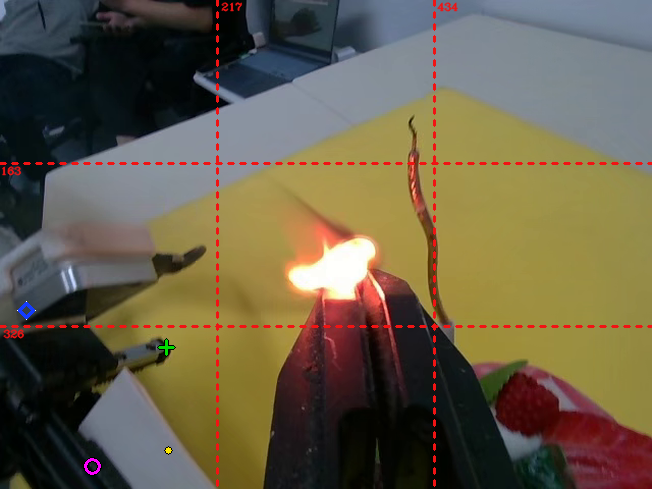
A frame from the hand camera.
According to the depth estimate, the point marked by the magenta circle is 15 cm from the camera.
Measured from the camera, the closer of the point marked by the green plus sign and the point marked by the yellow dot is the point marked by the yellow dot.
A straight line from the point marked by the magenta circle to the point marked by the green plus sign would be 7 cm long.
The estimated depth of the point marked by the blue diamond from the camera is 15 cm.
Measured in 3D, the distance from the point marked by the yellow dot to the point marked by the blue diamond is 7 cm.
